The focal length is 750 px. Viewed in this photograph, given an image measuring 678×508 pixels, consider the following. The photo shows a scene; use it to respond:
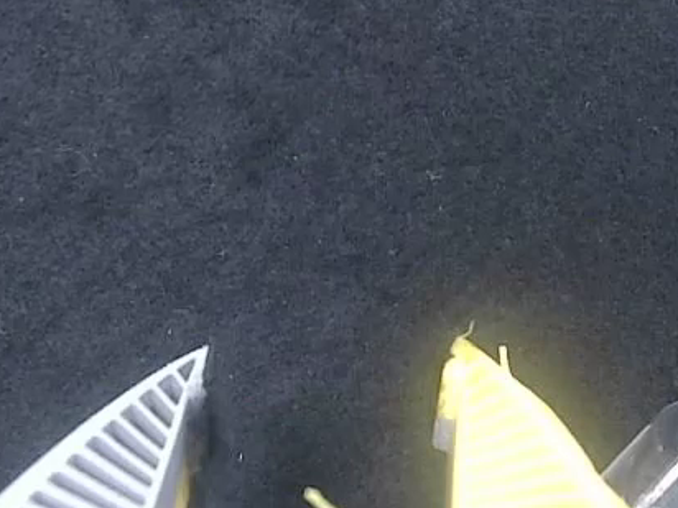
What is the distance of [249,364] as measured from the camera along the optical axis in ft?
0.56

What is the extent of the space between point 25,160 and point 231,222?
5.2 cm

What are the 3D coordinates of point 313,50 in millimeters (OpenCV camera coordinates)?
(-7, -58, 214)

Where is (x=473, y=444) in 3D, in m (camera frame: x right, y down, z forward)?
(0.019, 0.027, 0.109)

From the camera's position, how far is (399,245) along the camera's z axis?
0.641 ft

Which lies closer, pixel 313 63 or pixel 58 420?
pixel 58 420

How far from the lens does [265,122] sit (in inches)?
7.89

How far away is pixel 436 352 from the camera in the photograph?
18.5cm

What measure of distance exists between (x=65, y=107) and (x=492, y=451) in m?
0.14

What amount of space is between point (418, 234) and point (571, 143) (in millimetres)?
60

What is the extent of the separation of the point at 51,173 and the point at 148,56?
4.3 centimetres

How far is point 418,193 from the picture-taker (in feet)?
0.67

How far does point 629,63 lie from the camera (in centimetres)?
24.4

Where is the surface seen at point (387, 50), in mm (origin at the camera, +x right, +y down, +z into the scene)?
(14, -60, 221)

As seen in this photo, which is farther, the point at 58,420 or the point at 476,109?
the point at 476,109

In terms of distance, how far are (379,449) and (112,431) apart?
8.0 centimetres

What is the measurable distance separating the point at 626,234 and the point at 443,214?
0.06 metres

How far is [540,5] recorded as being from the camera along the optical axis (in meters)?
0.24

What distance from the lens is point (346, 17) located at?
22.2cm

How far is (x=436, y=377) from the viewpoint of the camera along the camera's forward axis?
182mm

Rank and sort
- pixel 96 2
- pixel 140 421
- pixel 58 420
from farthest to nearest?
1. pixel 96 2
2. pixel 58 420
3. pixel 140 421

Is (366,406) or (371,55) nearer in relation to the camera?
(366,406)

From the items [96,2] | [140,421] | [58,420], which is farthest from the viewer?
[96,2]
